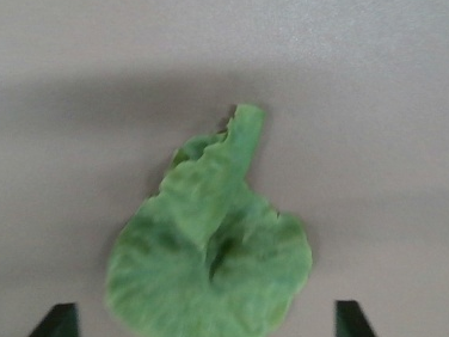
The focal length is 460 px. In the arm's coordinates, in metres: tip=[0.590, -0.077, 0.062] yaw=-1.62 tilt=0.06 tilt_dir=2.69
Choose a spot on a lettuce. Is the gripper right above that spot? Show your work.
Lettuce: at (209, 265)
Going straight down, the gripper lands at: (217, 243)
Error right in the image ~ -0.003 m
Error up in the image ~ -0.011 m
Image right, in the arm's axes = (cos(yaw), sin(yaw)) = (cos(-1.62), sin(-1.62)) = (-0.049, -0.999)
Image up, in the arm's axes = (-sin(yaw), cos(yaw)) = (0.999, -0.049)
Move = error right * image right + error up * image up = -0.003 * (-0.049, -0.999) + (-0.011) * (0.999, -0.049) = (-0.011, 0.004) m
Target = tip + move = (0.590, -0.077) + (-0.011, 0.004) = (0.579, -0.073) m
Distance to move = sqrt((-0.011)**2 + 0.004**2) = 0.012 m
Lined up (within 0.02 m)? 0.012 < 0.02, so yes
